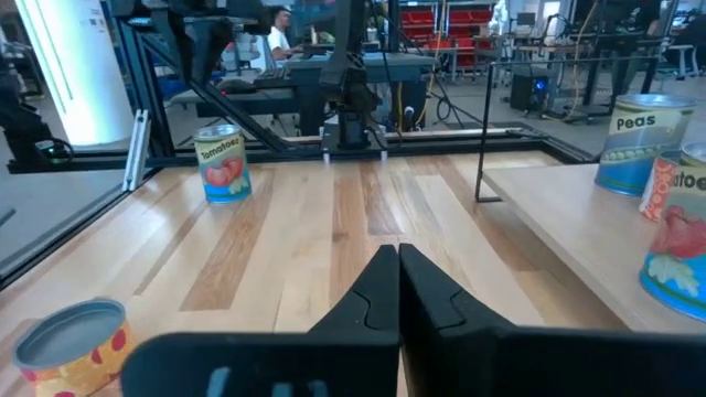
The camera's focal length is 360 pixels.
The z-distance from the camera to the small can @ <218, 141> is 19 inches.
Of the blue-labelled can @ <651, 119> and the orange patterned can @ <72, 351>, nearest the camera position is the orange patterned can.
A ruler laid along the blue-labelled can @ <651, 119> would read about 4 inches.
